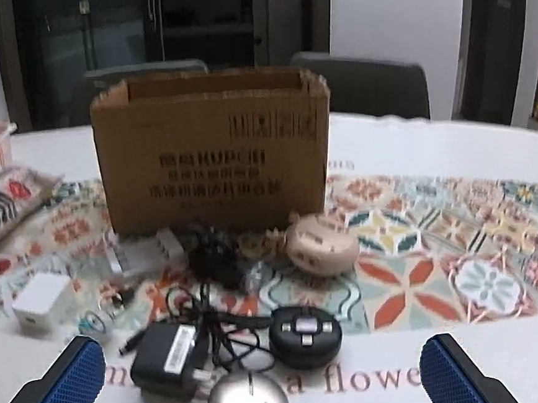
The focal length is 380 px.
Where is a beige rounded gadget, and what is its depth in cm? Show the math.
Location: (321, 248)
Opposite edges: (287, 228), (353, 267)
Apparent size = √((353 − 287)² + (267 − 228)²) = 77 px
Actual size ≈ 6.9 cm
Distance from the camera = focal length × actual size ÷ apparent size = 380 × 6.9 ÷ 77 = 34.1 cm
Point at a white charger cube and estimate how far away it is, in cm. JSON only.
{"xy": [38, 301], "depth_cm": 29.0}
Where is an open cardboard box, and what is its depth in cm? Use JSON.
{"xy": [212, 149], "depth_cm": 34.9}
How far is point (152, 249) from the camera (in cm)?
37.8
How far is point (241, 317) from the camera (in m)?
0.266
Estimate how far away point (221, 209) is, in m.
0.385
